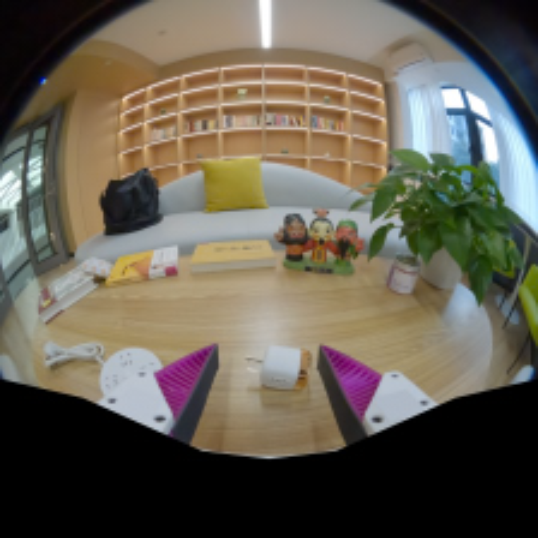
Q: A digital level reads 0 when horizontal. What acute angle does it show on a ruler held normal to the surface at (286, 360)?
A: 79 deg
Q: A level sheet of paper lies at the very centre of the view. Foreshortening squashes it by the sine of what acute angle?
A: 28 deg
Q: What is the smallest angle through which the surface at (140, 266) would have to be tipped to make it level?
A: 2 deg
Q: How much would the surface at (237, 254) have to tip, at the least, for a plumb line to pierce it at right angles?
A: 3 deg
